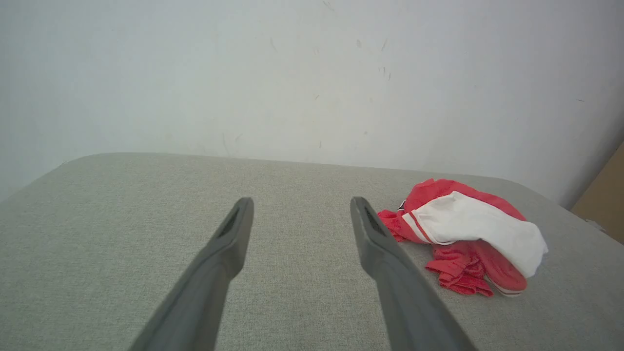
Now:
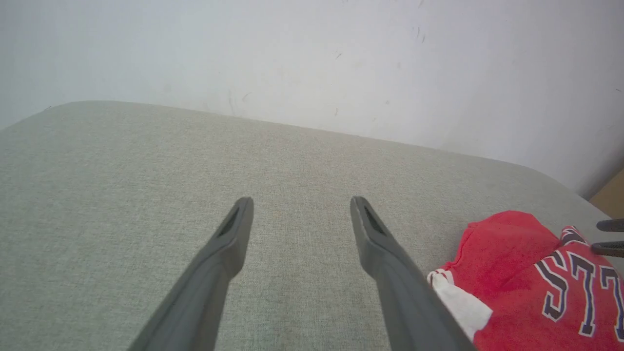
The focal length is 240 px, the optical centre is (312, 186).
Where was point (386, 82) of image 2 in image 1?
[361, 115]
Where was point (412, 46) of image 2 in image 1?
[380, 83]
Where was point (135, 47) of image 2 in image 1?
[138, 104]
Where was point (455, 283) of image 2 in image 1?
hidden
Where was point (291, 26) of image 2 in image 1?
[272, 77]
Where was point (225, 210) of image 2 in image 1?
hidden
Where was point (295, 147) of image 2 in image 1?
[279, 183]
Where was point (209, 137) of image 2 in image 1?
[205, 180]
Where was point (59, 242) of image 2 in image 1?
[85, 277]
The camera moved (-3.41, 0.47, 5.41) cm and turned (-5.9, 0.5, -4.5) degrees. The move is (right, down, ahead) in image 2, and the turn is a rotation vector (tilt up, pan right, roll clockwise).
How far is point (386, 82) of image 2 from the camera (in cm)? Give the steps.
In image 1: (361, 115)
Lens distortion: small
With the camera's turn undone = (361, 115) rotated by (5.9, -0.5, 4.5) degrees = (367, 92)
Shift in x = 367 - 386 = -19 px
Pixels from centre = 367 - 312 = 55 px
Depth = (focal length * move right - pixels from centre * move ahead) / shift = (240 * (-3.41) - 55 * 5.41) / (-19) = (-818.4 - 297.55) / (-19) = -1115.95 / (-19) = 58.7 cm
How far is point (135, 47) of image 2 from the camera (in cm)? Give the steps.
In image 1: (138, 104)
Lens distortion: too large to triangulate
Depth by eye: about 51.3 cm
